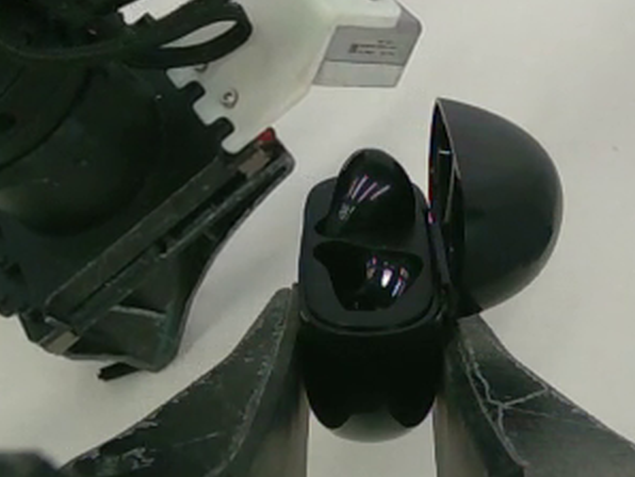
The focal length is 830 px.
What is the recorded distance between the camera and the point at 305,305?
0.125 metres

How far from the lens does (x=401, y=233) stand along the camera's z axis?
0.131 meters

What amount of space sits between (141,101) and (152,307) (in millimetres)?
89

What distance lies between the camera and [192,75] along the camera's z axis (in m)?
0.255

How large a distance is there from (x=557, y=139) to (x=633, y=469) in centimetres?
38.6

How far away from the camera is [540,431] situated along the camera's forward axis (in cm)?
8.4

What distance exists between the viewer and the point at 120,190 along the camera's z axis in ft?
0.807

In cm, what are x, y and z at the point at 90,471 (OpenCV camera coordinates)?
(-2.0, 2.0, 7.5)

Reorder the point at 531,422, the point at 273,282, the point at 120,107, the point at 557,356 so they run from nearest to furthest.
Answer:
the point at 531,422 < the point at 120,107 < the point at 557,356 < the point at 273,282

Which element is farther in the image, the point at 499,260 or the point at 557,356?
the point at 557,356

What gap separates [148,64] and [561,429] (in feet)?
0.605

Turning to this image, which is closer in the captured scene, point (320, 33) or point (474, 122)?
point (474, 122)

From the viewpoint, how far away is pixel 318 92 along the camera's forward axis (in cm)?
46.0

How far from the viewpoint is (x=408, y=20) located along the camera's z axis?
0.259 metres

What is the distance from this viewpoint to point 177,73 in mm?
257

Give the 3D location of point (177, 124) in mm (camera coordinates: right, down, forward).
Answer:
(-42, -35, 254)

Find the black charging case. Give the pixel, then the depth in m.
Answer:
(376, 305), 0.123 m

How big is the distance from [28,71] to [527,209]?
137 mm
